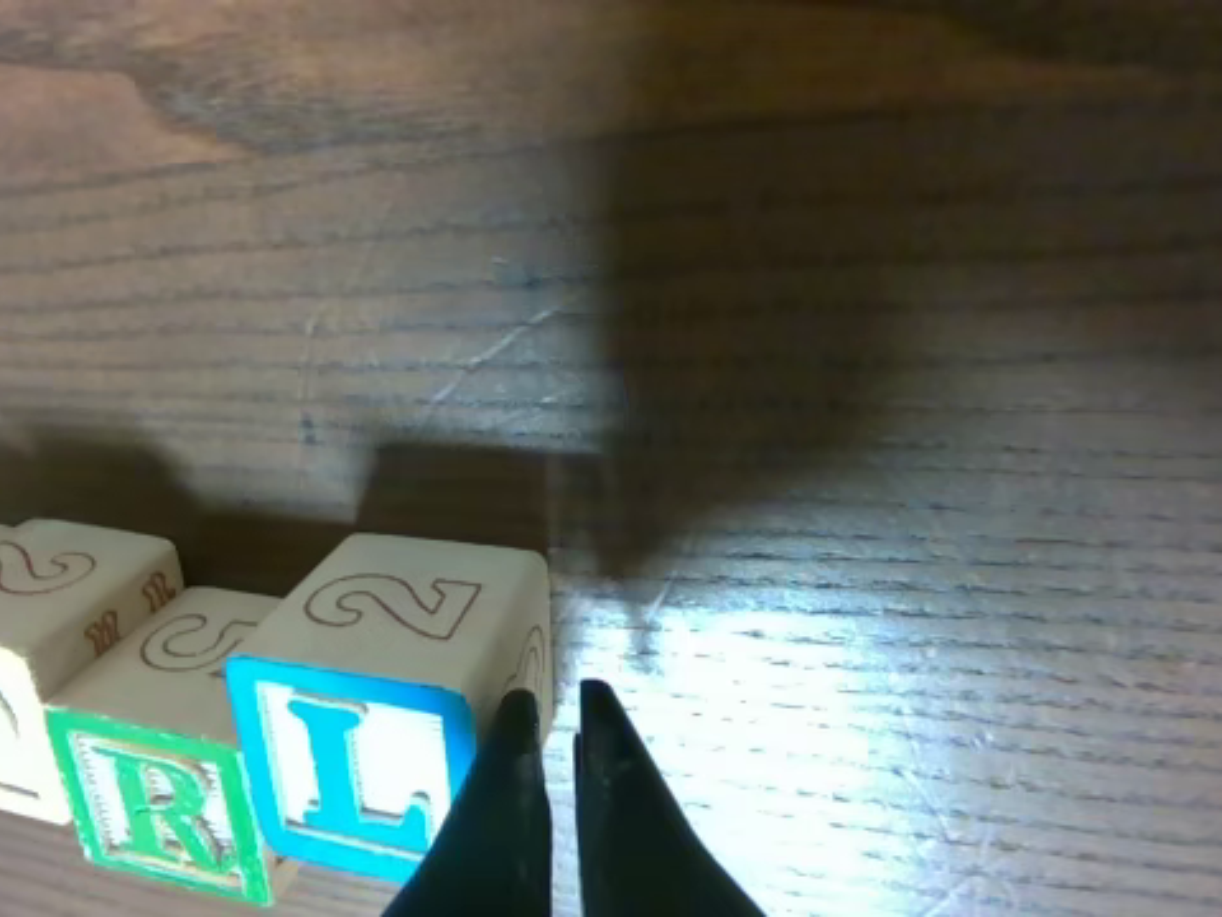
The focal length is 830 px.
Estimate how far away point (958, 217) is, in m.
0.083
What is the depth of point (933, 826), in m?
0.110
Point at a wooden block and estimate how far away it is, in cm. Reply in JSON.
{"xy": [370, 676], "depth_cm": 8.7}
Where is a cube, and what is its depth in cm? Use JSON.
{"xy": [29, 607], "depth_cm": 11.0}
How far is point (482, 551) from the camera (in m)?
0.111
